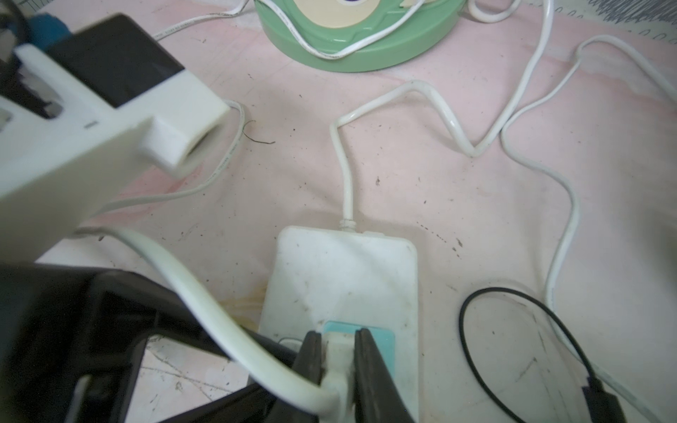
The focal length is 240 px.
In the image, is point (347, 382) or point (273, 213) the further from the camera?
point (273, 213)

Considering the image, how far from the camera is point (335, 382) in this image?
70mm

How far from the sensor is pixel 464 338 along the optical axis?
0.136 metres

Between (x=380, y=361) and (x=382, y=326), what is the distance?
4.5cm

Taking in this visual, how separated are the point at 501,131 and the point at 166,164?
8.70 inches

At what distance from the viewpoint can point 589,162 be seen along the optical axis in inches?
6.88

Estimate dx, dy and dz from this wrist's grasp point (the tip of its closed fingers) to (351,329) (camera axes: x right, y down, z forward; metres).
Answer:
(0.007, 0.001, 0.016)

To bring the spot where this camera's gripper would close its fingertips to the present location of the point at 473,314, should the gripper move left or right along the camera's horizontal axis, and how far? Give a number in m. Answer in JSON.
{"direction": "right", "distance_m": 0.082}

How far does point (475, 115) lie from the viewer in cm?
19.3

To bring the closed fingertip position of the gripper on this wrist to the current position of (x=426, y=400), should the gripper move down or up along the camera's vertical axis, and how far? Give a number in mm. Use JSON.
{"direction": "down", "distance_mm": 45}

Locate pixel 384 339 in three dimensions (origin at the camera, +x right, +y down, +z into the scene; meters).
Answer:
(0.023, 0.057, 0.111)

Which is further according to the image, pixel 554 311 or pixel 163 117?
pixel 554 311

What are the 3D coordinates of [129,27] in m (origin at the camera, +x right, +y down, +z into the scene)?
(-0.077, -0.064, 0.089)

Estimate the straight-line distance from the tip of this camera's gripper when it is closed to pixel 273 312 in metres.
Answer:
0.039

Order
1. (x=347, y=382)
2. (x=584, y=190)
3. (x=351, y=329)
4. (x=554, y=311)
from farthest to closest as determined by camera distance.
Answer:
(x=584, y=190) → (x=554, y=311) → (x=351, y=329) → (x=347, y=382)

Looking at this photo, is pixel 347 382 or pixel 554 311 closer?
pixel 347 382

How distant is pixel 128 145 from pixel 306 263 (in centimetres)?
8.6

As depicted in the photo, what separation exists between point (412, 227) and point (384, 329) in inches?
2.77

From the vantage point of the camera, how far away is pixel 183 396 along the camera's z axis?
5.20 inches

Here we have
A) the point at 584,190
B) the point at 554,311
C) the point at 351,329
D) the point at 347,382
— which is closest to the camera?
the point at 347,382

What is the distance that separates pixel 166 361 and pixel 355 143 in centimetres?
18.1

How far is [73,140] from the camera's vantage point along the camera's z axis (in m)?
0.071

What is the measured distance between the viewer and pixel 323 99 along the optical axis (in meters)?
0.206

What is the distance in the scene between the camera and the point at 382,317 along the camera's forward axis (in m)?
0.116

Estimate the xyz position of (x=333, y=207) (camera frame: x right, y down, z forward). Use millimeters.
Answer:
(-1, -1, 169)

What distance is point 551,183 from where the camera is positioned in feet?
0.556

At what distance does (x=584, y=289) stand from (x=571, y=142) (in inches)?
4.13
